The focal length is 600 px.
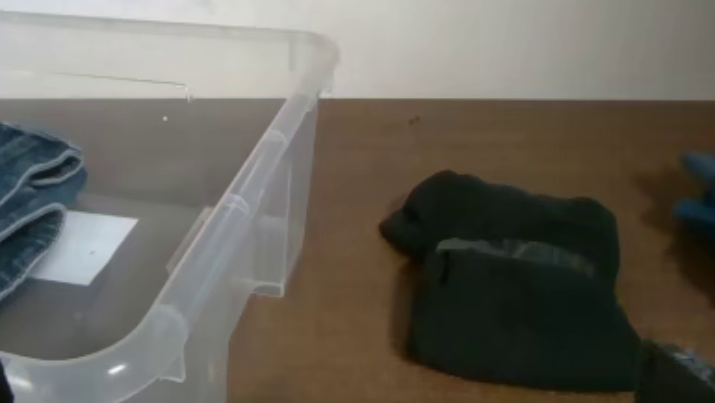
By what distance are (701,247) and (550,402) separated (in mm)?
198

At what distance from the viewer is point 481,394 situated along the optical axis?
1.031 ft

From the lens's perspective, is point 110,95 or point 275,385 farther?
point 110,95

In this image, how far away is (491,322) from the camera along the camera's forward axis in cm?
32.1

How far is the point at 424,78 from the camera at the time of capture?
63.2 cm

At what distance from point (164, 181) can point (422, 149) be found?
23.3 cm

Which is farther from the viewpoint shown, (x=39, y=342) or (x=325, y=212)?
(x=325, y=212)

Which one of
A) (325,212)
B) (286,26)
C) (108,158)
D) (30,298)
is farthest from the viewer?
(286,26)

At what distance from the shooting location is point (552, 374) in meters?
0.311

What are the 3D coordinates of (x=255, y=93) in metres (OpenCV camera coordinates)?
(-0.065, -0.068, 0.372)

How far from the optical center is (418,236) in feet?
1.300

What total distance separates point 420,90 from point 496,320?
0.363 meters

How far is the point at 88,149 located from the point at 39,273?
91 millimetres

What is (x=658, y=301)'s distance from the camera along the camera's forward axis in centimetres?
38.6

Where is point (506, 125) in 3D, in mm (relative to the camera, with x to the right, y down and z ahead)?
(141, -74, 592)

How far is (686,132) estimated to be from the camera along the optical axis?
59.6cm

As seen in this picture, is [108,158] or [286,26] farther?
[286,26]

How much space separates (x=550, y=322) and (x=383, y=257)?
0.119 m

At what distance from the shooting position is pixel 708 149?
57.1 cm

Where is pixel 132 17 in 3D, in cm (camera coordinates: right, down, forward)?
(-22.1, -18.1, 56.4)

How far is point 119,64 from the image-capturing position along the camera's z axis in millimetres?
359

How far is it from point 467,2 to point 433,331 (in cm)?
38.4

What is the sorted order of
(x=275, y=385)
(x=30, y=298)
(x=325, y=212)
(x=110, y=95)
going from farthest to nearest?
(x=325, y=212)
(x=110, y=95)
(x=30, y=298)
(x=275, y=385)
